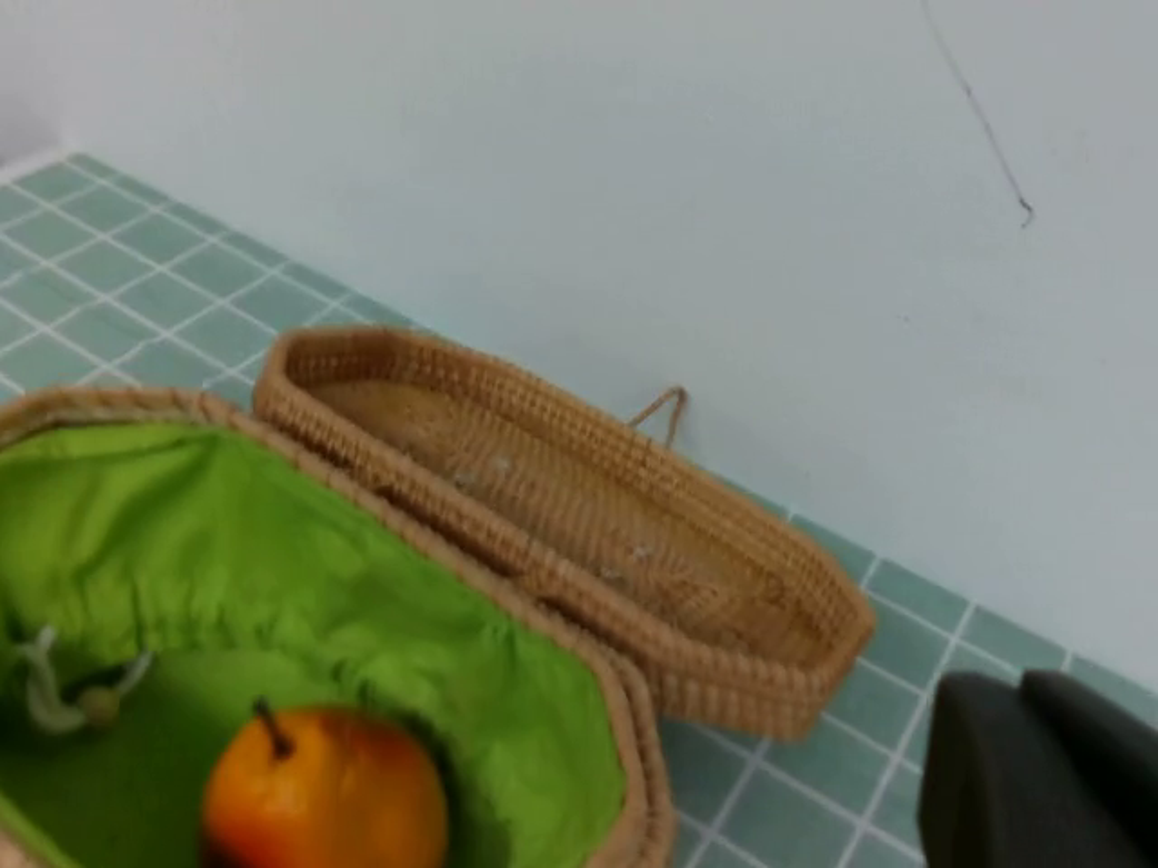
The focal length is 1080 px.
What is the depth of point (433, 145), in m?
0.51
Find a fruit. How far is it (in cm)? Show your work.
Position in the image: (315, 787)
Endpoints: (208, 783), (440, 783)
Span in pixels = 440 − 208 = 232 px
Real span ≈ 6.8 cm
Distance from the camera = focal length × real span ÷ span in pixels = 1080 × 6.8 ÷ 232 = 31.7 cm
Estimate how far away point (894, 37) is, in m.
0.38
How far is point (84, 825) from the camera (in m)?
0.36
